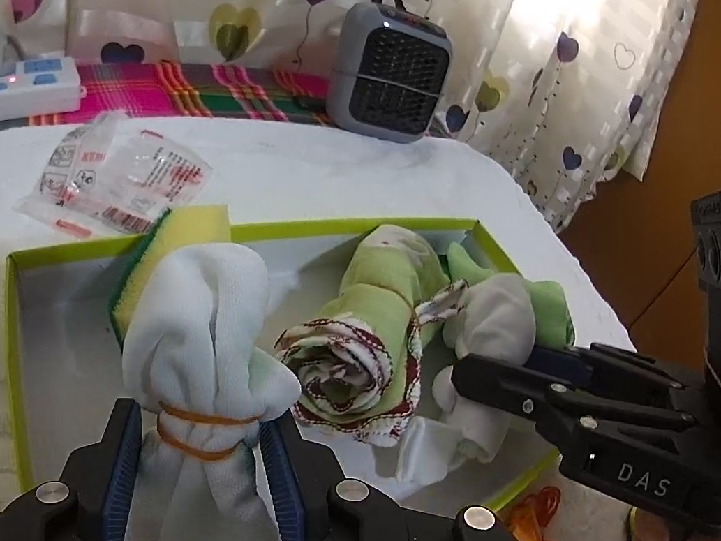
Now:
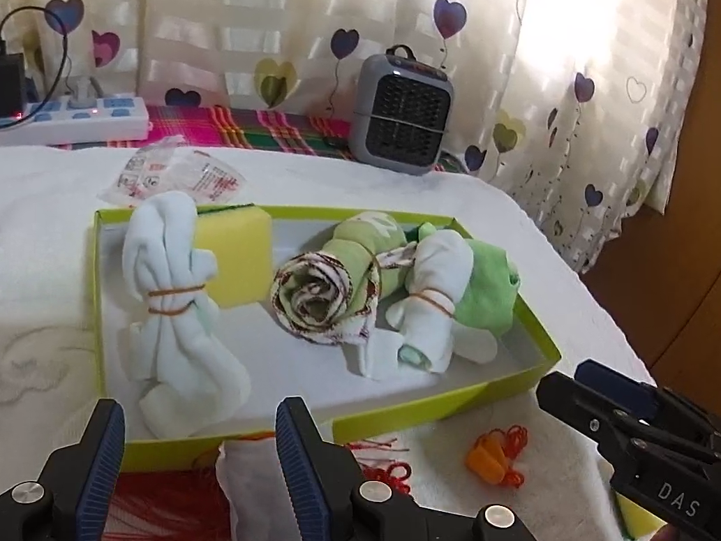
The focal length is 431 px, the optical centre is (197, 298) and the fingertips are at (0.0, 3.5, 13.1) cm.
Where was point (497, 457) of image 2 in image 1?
[529, 530]
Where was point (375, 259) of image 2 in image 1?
[415, 314]
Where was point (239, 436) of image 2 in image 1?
out of view
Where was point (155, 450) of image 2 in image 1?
out of view
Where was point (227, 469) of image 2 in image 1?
out of view
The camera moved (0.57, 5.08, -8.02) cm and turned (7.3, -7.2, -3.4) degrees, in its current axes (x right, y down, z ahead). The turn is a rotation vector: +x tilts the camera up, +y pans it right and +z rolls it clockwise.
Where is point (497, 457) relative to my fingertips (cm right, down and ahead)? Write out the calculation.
Same point in image 1: (529, 530)
Lens distortion: too large to triangulate
Estimated depth ≈ 17.8 cm
Right of the camera ≈ 16.0 cm
Down from the camera ≈ 8.5 cm
From the fingertips = (right, down, depth) - fingertips = (16.0, 8.5, 17.8) - (0.0, 3.5, 13.1) = (16.0, 5.0, 4.7) cm
Between the fingers? no
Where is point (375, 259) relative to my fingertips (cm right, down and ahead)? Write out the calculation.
Same point in image 1: (415, 314)
Lens distortion: large, but it has little effect on this depth
Corrected for the turn = (415, 314) rotated by (-7.3, 7.2, 3.4) degrees = (489, 389)
Disparity in y = 389 - 259 = 130 px
Pixels from centre = 389 - 298 = 91 px
Depth = (focal length × move down - pixels from centre × move ahead) / disparity = (431 × 5.08 - 91 × (-8.02)) / 130 = (2189.48 - (-729.82)) / 130 = 2919.3 / 130 = 22.5 cm
Right of the camera ≈ 9.9 cm
Down from the camera ≈ -2.2 cm
From the fingertips = (right, down, depth) - fingertips = (9.9, -2.2, 22.5) - (0.0, 3.5, 13.1) = (9.9, -5.7, 9.4) cm
Between the fingers? no
